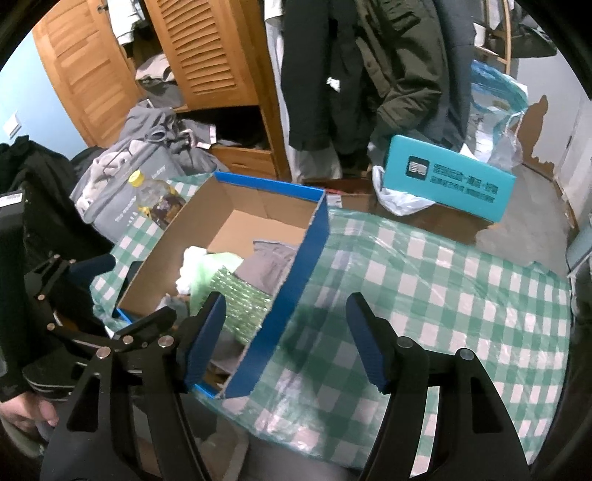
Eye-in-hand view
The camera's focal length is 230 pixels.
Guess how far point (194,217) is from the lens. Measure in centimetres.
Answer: 40.0 centimetres
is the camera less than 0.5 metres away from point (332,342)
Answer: yes
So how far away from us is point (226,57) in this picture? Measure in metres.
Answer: 0.547 metres
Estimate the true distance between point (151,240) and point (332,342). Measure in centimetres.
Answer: 48.4 centimetres
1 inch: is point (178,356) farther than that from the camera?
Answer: yes
